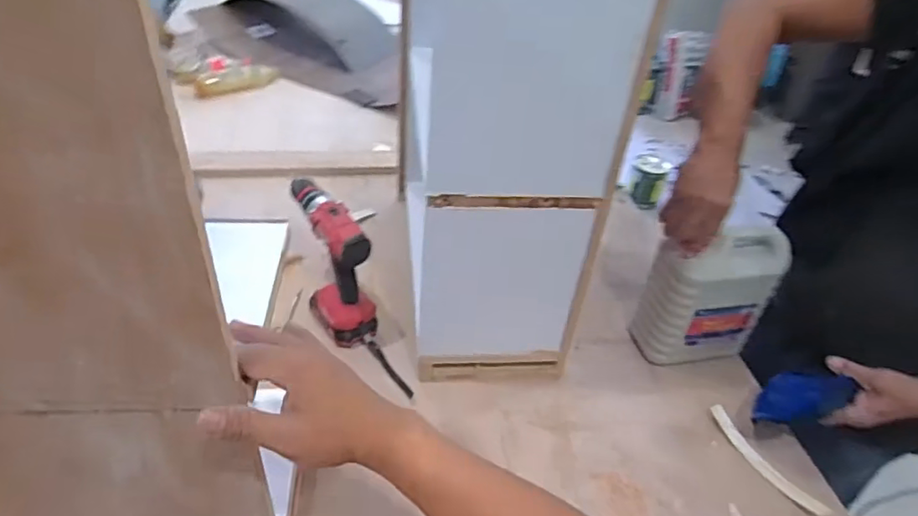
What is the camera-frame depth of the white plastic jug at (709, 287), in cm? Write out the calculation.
Edge pixels: (643, 356), (783, 235)
Real size across the line of sight ~ 28.9 cm
Size in the image = sqrt((783 - 643)**2 + (356 - 235)**2) = 185 px
Focal length ~ 580 px
Distance = focal length * real size / size in the image = 580 * 28.9 / 185 = 90.6 cm
